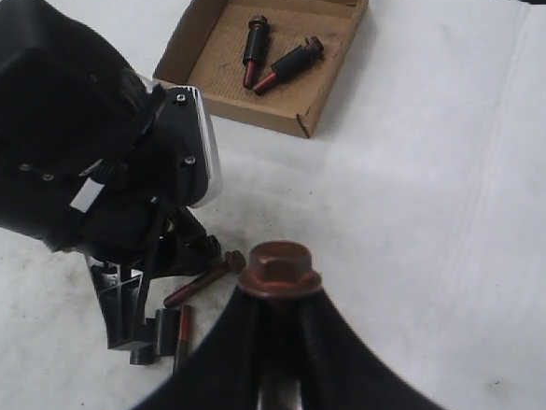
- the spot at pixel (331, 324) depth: 3.7 inches
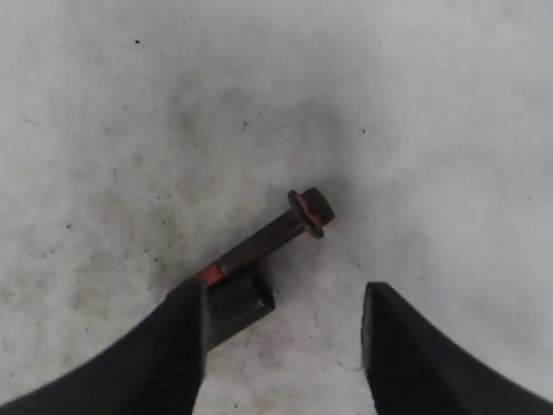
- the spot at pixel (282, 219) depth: 6.2 inches
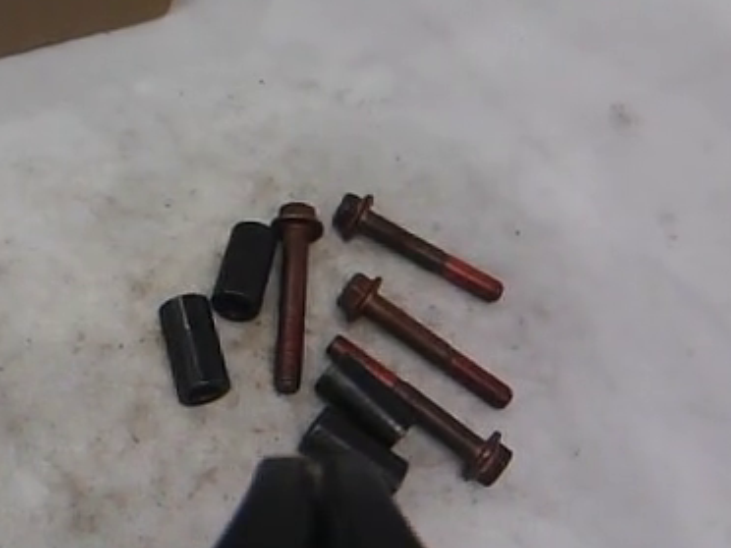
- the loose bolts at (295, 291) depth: 13.6 inches
